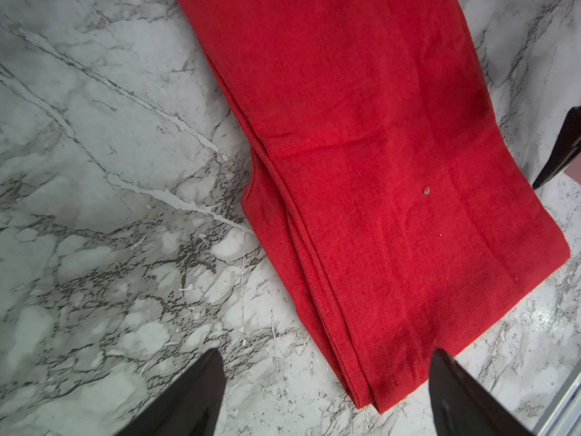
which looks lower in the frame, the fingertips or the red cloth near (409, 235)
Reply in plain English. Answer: In the frame, the fingertips appear lower than the red cloth near (409, 235).
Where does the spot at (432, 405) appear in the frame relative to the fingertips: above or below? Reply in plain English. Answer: The spot at (432, 405) appears below the fingertips in the frame.
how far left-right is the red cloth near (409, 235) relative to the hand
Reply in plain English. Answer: To line the gripper up with the red cloth, it needs to move 81 millimetres to the right.
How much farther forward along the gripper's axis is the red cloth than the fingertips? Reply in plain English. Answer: The remaining forward travel before the fingers are even with the red cloth is 132 millimetres.
